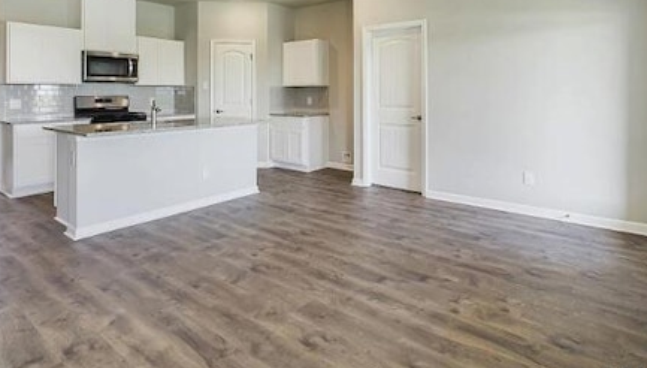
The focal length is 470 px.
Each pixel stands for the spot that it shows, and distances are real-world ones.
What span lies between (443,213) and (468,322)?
2.39m

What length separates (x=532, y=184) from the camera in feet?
15.7

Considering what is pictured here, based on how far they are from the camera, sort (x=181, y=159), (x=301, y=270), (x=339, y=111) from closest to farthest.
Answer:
(x=301, y=270), (x=181, y=159), (x=339, y=111)

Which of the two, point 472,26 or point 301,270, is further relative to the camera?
point 472,26

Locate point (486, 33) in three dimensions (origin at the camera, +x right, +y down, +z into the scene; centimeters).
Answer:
(169, -157, 491)

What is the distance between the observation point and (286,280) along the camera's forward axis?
310 cm

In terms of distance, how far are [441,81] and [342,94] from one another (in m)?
2.42

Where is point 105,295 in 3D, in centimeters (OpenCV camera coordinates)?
(-130, 66, 283)

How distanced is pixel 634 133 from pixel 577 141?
45 centimetres

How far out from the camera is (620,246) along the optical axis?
3857 mm

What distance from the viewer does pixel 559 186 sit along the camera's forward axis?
182 inches

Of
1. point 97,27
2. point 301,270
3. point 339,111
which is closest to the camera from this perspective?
point 301,270

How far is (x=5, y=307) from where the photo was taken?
263cm

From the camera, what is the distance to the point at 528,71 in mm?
4671

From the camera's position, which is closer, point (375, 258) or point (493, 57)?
point (375, 258)

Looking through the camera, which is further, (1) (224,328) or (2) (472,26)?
(2) (472,26)

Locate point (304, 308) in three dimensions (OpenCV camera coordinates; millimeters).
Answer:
(-113, 695, 2699)

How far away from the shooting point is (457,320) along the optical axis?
101 inches

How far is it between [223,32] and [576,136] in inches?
209

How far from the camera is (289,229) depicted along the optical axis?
4.25 metres

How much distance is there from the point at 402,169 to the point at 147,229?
3183mm

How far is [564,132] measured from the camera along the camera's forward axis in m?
4.54

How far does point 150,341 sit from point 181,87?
6.04 metres
